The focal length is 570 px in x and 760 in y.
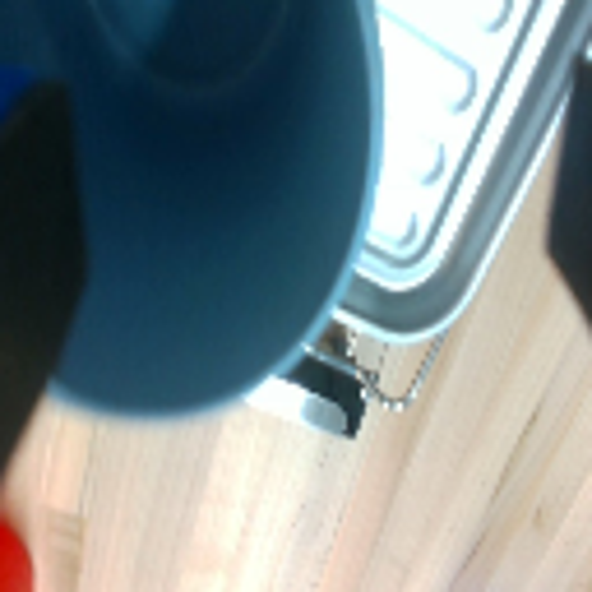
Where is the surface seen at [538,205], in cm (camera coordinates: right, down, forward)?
(14.0, -3.8, 33.3)

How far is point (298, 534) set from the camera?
0.417m

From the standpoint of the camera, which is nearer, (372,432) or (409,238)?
(409,238)

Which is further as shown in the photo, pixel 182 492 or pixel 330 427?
pixel 182 492

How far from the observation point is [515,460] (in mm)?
409

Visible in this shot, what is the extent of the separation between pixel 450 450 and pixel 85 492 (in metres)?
0.249

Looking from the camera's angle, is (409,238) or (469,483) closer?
(409,238)

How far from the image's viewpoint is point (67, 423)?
0.360 metres

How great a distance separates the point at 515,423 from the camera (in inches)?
15.56

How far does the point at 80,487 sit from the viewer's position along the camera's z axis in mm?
381

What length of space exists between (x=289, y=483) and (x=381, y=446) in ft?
0.219

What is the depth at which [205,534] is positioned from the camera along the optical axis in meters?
0.409

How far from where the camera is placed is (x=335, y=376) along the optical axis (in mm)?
319

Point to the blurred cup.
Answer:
(196, 196)

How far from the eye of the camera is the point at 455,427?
1.286ft

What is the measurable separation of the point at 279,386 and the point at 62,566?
0.693 ft

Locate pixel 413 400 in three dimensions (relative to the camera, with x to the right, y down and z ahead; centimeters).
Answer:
(7.7, 5.2, 37.8)

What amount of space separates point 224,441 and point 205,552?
0.079m
